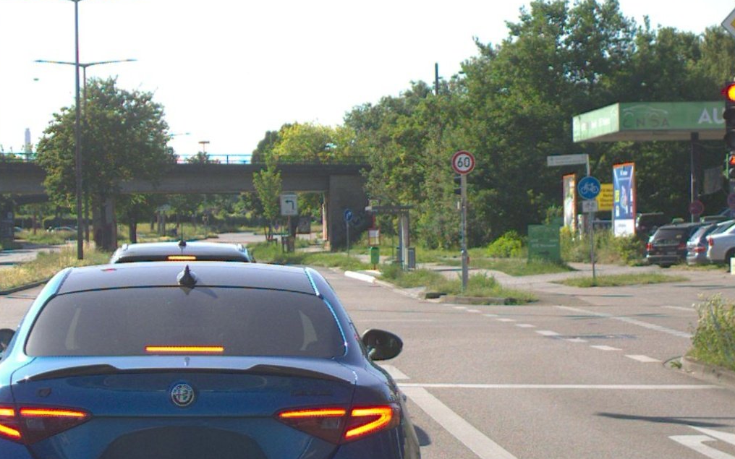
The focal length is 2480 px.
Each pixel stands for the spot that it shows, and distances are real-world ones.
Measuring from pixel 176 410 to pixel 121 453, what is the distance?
0.26 meters

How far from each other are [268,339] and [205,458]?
675mm

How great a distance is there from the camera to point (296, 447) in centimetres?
902

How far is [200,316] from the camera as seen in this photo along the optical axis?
378 inches

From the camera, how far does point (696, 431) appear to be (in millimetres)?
20131

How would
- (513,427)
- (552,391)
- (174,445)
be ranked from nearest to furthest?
(174,445), (513,427), (552,391)

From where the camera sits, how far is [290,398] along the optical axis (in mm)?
9036

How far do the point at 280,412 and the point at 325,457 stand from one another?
24cm

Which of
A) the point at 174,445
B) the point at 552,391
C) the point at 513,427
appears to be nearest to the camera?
the point at 174,445

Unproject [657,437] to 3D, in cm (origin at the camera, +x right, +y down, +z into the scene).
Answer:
(227, 162, 1950)

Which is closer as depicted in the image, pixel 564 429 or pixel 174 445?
pixel 174 445

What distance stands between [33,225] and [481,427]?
151 feet

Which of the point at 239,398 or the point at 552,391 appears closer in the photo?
the point at 239,398

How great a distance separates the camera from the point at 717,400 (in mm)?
23839

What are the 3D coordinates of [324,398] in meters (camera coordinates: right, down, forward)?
(-0.16, 0.62, 9.09)

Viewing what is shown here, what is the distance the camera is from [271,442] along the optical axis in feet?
29.8

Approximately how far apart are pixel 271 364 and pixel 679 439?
1059cm

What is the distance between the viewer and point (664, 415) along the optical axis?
22.0m

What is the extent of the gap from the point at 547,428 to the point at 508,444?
63.2 inches

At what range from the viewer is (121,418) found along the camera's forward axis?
899 cm

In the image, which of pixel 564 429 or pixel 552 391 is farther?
pixel 552 391

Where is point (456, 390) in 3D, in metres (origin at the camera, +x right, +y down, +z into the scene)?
(0.88, 1.59, 24.65)

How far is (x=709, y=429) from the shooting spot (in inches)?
797
